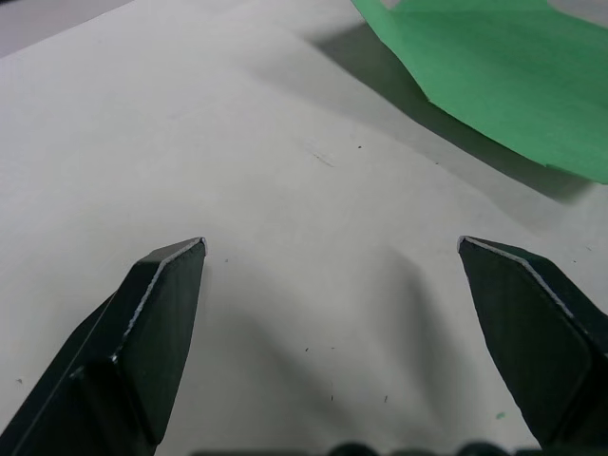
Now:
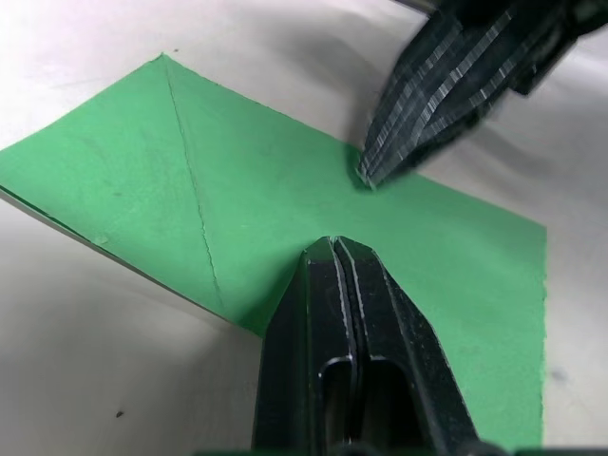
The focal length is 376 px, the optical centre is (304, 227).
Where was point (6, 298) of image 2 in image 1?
[303, 113]
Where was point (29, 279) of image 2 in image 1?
[313, 107]
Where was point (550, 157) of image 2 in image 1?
out of view
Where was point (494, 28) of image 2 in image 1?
out of view
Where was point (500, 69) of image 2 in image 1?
out of view
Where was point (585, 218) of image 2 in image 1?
out of view
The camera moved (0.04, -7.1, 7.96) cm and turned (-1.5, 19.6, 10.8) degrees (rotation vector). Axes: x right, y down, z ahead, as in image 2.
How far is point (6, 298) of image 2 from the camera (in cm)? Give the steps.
Same point in image 1: (303, 113)
Lens distortion: small
Corrected for the turn = (303, 113) rotated by (1.5, -19.6, -10.8) degrees = (144, 109)
Parallax in y = 109 - 298 = -189 px
Pixels from centre = 109 - 227 = -118 px
Depth = (focal length × move down - pixels from centre × move ahead) / parallax = (376 × (-7.1) - (-118) × 7.96) / (-189) = (-2669.6 - (-939.28)) / (-189) = -1730.32 / (-189) = 9.2 cm
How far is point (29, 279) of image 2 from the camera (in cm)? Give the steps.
Same point in image 1: (313, 107)
Lens distortion: small
Corrected for the turn = (313, 107) rotated by (1.5, -19.6, -10.8) degrees = (154, 101)
Parallax in y = 101 - 279 = -178 px
Pixels from centre = 101 - 227 = -126 px
Depth = (focal length × move down - pixels from centre × move ahead) / parallax = (376 × (-7.1) - (-126) × 7.96) / (-178) = (-2669.6 - (-1002.96)) / (-178) = -1666.64 / (-178) = 9.4 cm
